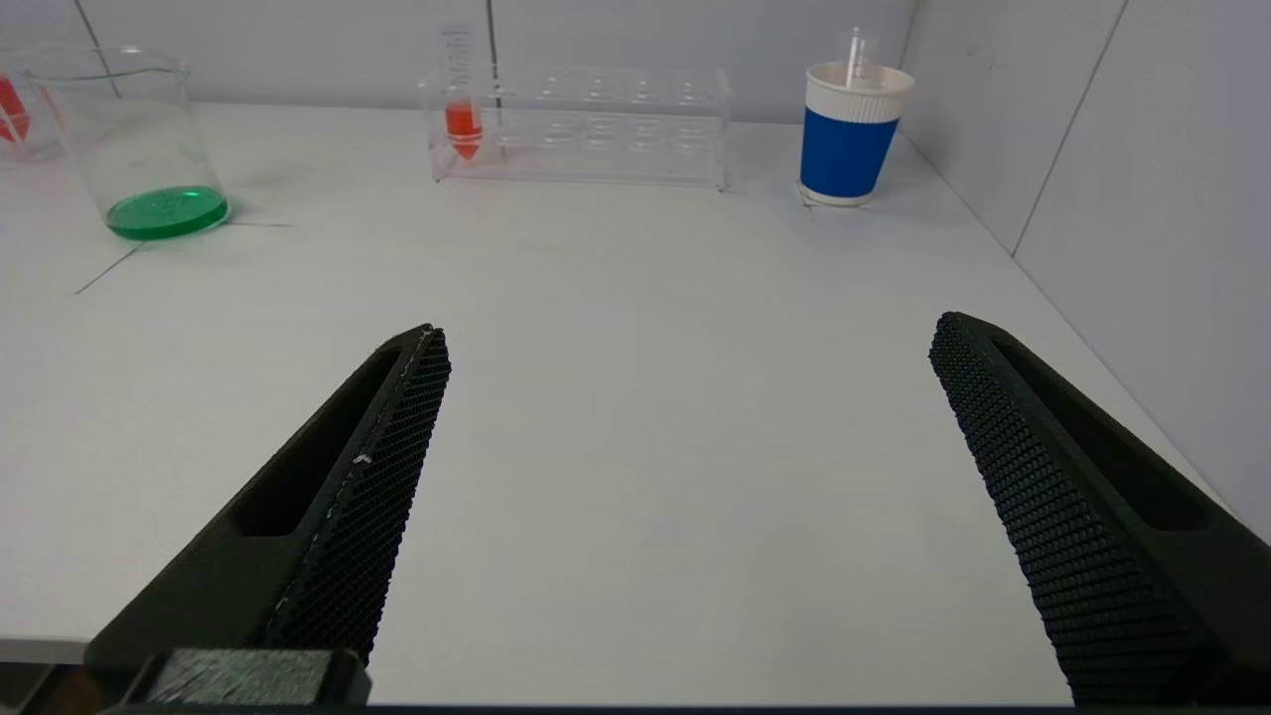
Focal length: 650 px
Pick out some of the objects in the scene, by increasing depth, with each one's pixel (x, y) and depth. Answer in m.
1. glass beaker: [124, 118], 0.384 m
2. blue paper cup: [848, 133], 0.466 m
3. clear centrifuge tube: [857, 48], 0.500 m
4. clear centrifuge tube: [465, 131], 0.508 m

